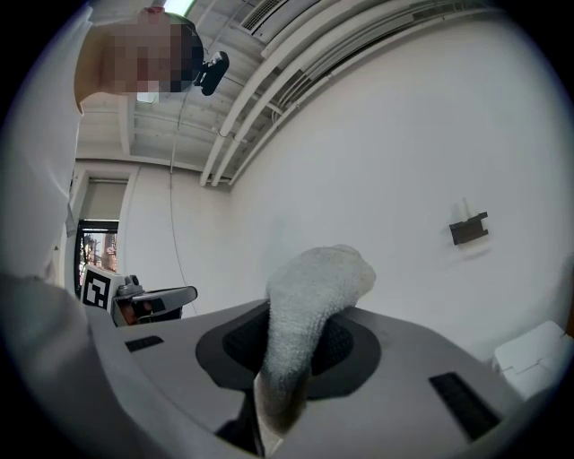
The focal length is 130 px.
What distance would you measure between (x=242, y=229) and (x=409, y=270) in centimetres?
187.4

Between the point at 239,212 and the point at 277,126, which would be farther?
the point at 239,212

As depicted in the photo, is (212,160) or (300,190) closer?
(300,190)

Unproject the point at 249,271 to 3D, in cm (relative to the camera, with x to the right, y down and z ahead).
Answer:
(-50.8, 54.2, 171.0)

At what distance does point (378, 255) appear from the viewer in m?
0.699

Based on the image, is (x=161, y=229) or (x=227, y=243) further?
(x=227, y=243)

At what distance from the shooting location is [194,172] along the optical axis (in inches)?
77.63

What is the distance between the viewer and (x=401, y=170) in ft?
1.990

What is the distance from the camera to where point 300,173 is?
45.93 inches

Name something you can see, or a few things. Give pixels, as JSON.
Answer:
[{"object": "white cloth", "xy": [309, 287]}]

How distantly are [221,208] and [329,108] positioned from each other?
2051 mm

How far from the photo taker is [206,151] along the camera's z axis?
1.813 metres

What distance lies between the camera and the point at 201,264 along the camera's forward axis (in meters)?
1.656

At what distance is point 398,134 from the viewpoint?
0.591 metres

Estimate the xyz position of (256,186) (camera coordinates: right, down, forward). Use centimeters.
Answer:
(-40.5, -55.9, 167.9)

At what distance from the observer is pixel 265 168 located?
1.573 m

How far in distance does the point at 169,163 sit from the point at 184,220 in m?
0.955

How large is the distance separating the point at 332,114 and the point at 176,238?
7.483 feet
